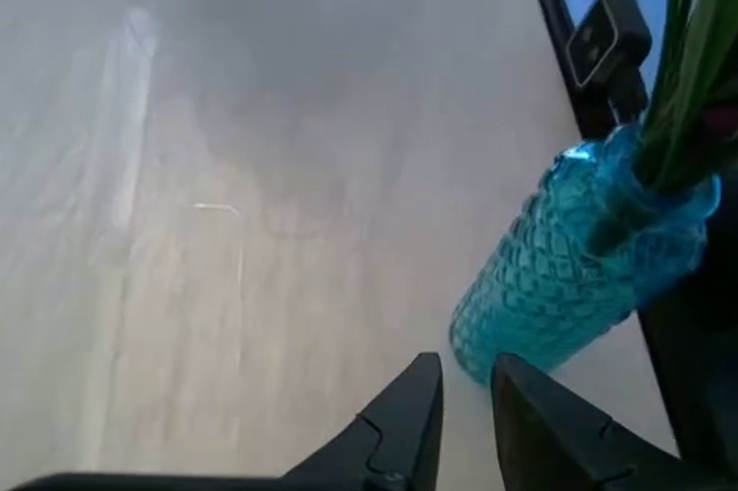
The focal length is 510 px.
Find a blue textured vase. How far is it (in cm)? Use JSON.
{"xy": [603, 242], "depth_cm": 15.2}
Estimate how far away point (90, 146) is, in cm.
27.1
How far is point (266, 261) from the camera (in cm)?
26.0
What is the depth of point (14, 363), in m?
0.216
